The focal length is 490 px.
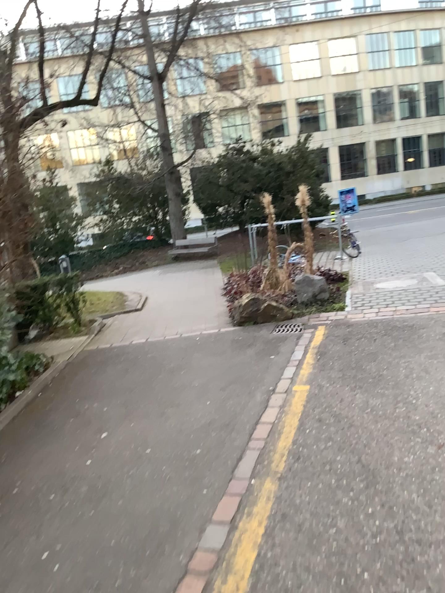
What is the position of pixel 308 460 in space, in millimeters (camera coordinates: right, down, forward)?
(519, 1023, 2938)

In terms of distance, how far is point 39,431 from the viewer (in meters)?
3.92

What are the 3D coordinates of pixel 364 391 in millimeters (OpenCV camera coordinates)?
(1118, 797, 3855)

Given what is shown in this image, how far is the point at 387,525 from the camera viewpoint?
2242mm

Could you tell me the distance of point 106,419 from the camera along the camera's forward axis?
4.01 meters

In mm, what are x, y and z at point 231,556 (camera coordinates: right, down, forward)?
(47, 1205, 2225)

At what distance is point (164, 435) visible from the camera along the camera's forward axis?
356 centimetres

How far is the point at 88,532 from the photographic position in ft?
8.25

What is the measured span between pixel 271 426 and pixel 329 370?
46.2 inches

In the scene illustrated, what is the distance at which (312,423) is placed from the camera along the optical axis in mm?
3436

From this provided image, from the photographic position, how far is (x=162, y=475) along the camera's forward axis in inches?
118

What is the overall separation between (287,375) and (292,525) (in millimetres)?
2194

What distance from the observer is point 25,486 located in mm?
3074

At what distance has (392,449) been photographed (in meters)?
2.90

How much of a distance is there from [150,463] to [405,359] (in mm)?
2518

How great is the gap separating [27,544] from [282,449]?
1539 mm
